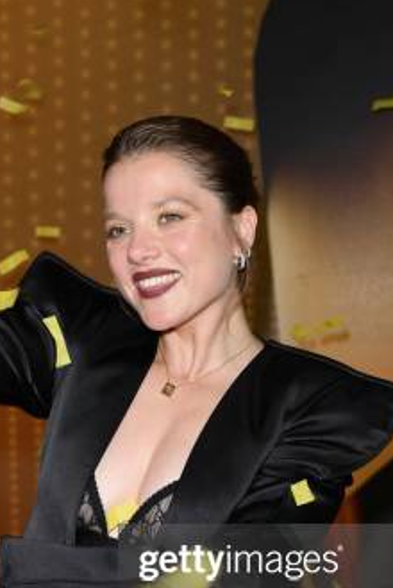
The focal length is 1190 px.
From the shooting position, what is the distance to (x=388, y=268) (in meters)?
3.17

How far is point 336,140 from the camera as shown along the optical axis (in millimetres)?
3165

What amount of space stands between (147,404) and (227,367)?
0.49ft

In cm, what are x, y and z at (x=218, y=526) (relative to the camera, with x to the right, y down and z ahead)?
(3, 35, 176)

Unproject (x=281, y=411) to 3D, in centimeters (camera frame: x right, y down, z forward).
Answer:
(13, 19, 187)

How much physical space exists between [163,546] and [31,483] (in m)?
1.55

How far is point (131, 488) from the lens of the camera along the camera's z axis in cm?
186

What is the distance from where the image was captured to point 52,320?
2067 mm

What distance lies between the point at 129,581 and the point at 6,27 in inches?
74.6

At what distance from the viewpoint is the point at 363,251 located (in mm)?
3175

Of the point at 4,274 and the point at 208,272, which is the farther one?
the point at 4,274

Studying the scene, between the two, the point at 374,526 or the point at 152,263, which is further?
the point at 374,526

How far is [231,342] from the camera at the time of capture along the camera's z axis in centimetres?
201

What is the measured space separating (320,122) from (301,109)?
61mm

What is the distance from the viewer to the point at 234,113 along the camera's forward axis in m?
3.17

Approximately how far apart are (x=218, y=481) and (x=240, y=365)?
0.26m

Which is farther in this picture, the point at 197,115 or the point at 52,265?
the point at 197,115

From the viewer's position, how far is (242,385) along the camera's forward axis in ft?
6.30

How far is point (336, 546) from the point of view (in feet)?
10.4

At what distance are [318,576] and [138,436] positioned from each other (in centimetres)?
102

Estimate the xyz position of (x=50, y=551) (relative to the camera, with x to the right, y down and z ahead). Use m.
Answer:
(-0.21, 0.37, 1.70)
